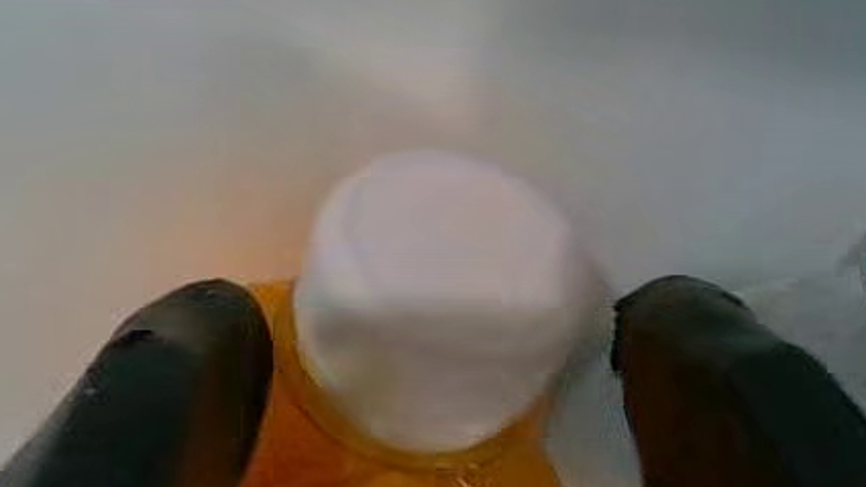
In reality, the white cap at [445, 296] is 1.3 in wide.
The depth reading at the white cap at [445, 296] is 3.6 in.
